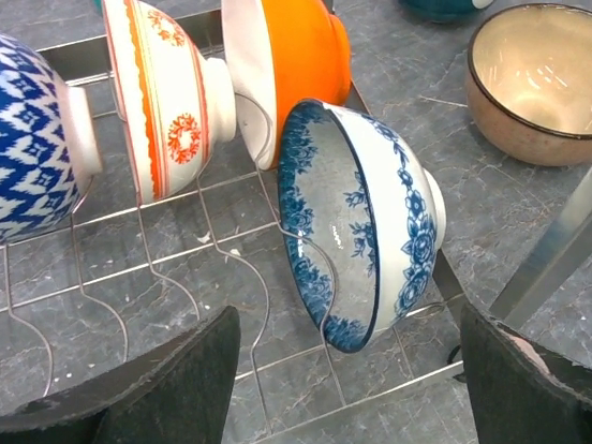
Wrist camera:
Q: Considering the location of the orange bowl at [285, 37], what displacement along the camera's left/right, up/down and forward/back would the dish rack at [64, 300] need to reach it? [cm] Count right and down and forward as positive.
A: 15.6, -13.5, -7.8
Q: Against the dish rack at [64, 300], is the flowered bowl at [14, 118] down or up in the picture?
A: up
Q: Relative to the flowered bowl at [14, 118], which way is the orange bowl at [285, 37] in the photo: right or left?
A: right
